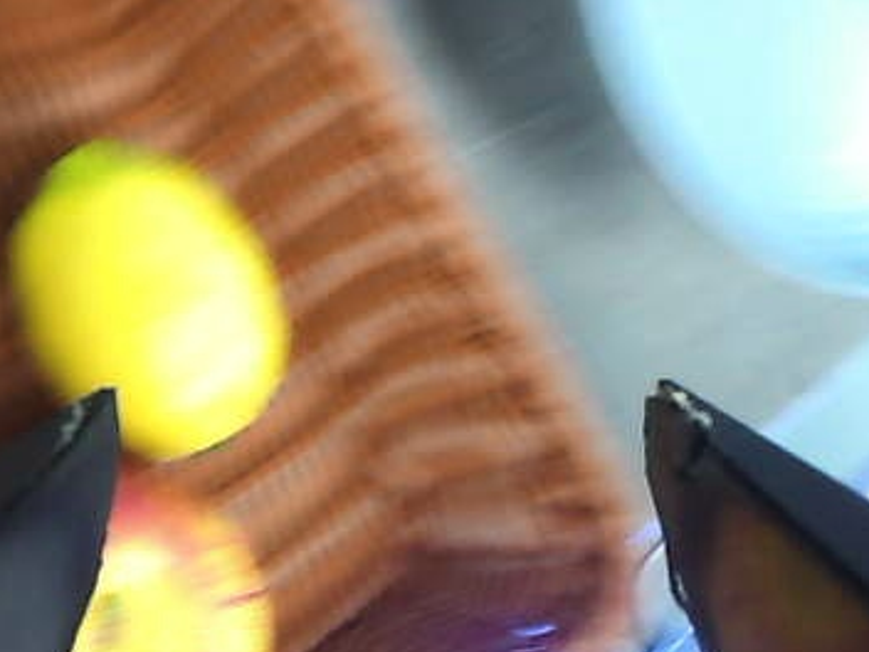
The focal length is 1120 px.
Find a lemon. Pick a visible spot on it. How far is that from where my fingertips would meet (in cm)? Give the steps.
Where the fingertips would meet: pixel (385, 422), depth: about 13.3 cm
Lemon: pixel (146, 282), depth: about 26.1 cm
Ahead = object depth - fingertip depth = 26.1 - 13.3 = 12.8 cm
Right of the fingertips: about -5.6 cm
Down from the fingertips: about -0.7 cm
Total distance = sqrt(ahead^2 + right^2 + down^2) = sqrt(12.8^2 + (-5.6)^2 + (-0.7)^2) = 14.0 cm
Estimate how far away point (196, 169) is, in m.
0.34
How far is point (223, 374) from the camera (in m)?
0.27
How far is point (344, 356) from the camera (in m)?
0.33
